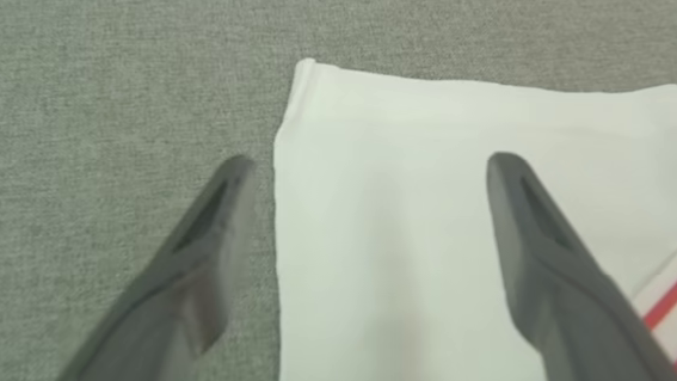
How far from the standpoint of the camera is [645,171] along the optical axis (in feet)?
0.58

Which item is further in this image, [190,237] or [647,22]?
[647,22]

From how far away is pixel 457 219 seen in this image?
0.534 ft

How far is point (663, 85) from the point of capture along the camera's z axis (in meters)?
0.20

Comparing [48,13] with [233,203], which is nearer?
[233,203]

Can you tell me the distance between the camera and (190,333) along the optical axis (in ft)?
0.28

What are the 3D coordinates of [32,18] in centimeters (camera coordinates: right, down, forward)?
(-9.5, -5.3, 18.2)

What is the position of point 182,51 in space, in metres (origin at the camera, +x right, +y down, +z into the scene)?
(-0.048, -0.043, 0.180)

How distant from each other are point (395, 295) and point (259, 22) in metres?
0.10

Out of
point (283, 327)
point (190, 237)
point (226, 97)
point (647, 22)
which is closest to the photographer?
point (190, 237)

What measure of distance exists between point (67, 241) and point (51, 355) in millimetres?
28

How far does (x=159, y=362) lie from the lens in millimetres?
76

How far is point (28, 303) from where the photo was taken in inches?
5.62

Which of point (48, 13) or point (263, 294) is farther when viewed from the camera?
point (48, 13)

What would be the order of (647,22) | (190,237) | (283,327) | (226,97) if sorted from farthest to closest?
(647,22) → (226,97) → (283,327) → (190,237)

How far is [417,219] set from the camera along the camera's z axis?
16.2 centimetres

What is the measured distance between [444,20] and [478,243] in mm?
84

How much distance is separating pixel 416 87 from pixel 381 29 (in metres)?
0.03

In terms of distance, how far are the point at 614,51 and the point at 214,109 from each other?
142 millimetres

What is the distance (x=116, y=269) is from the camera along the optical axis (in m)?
0.15

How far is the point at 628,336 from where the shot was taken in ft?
0.23

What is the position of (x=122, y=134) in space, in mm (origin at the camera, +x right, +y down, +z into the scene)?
(-60, -16, 165)

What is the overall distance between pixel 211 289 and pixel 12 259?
83 millimetres
